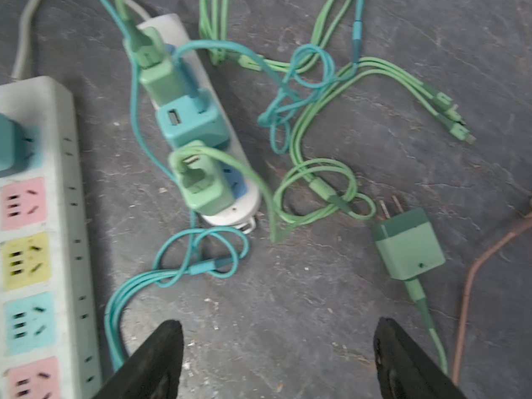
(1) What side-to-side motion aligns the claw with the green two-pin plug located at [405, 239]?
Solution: Right 10.2 cm.
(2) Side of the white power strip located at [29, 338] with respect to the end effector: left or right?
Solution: Left.
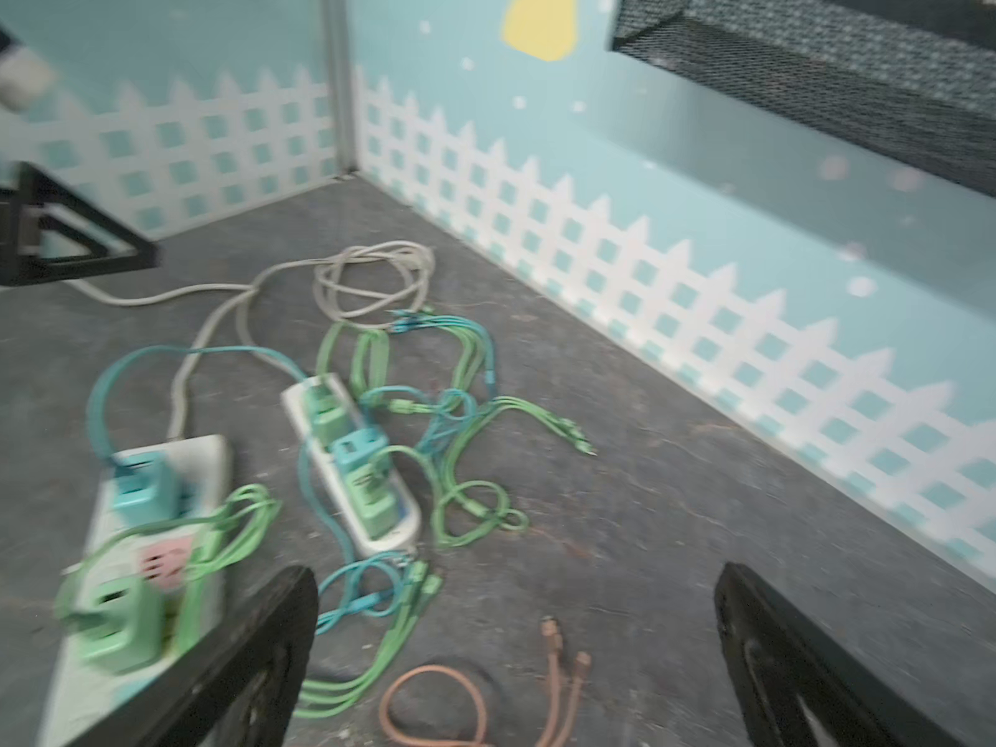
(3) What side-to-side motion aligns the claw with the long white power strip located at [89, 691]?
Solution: Left 26.0 cm.
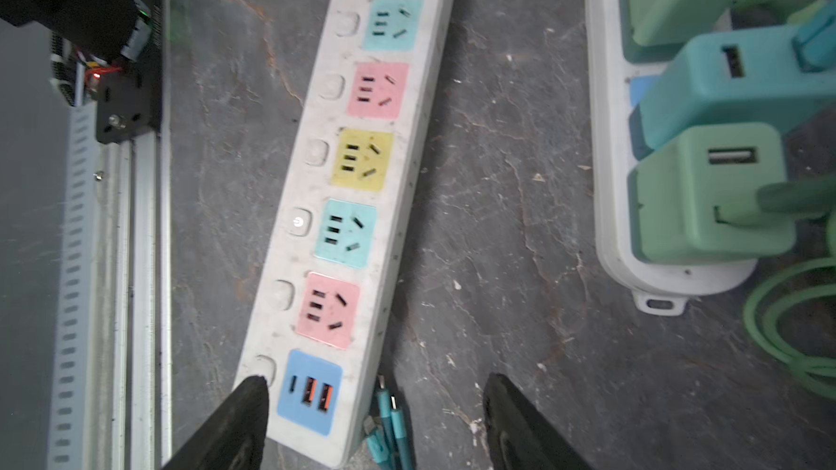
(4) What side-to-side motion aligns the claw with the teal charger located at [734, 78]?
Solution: Right 12.2 cm.
